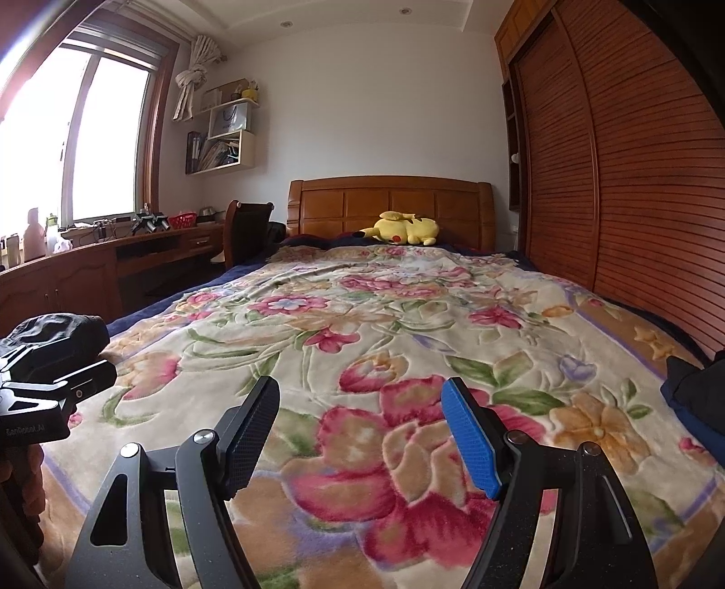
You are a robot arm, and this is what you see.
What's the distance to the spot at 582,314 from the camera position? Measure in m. Depth: 0.52 meters.
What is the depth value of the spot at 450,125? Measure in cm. Roughly 234 centimeters.
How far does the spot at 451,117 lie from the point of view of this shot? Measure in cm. I'd say 230 centimeters.
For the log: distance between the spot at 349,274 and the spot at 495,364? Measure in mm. Around 779 millimeters.
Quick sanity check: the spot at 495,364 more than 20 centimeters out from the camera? Yes
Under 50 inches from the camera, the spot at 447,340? Yes
